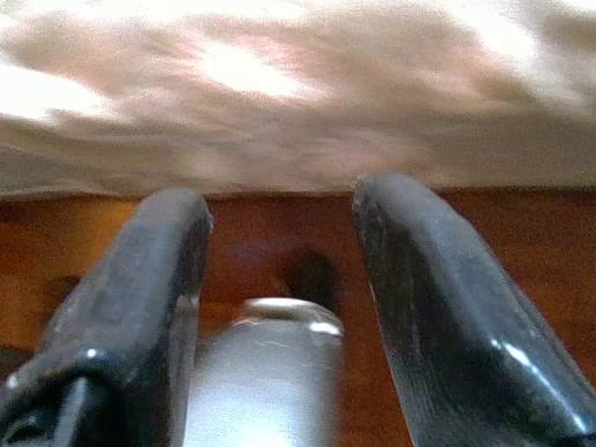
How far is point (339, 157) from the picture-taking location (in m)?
0.349

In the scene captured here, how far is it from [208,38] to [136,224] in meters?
0.196

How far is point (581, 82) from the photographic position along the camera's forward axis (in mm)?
260

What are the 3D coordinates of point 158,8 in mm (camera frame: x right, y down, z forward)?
(-71, -109, 233)

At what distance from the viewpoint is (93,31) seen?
0.236m

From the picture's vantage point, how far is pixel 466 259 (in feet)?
0.209

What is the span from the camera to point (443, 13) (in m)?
0.236

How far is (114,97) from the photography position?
0.257 metres

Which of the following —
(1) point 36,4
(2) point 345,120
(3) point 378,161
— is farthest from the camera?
(3) point 378,161

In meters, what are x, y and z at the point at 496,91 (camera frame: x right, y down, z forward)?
(0.110, -0.074, 0.264)

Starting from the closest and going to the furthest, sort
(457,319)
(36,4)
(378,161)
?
(457,319) → (36,4) → (378,161)

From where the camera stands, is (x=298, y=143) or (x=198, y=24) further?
(x=298, y=143)

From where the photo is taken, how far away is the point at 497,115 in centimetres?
28.8

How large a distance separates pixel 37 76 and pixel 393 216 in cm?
24.4

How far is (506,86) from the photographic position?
262 millimetres

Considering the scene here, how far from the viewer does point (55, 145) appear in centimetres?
29.5

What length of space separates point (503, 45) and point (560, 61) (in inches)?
1.33

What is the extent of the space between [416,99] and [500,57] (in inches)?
1.87

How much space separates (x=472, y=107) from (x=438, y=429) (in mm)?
247

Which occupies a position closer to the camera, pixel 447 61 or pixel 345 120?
pixel 447 61

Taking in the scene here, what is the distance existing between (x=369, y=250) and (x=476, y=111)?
0.224 metres

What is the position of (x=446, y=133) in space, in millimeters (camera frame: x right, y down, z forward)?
(98, -60, 313)

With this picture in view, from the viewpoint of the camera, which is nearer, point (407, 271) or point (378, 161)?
point (407, 271)
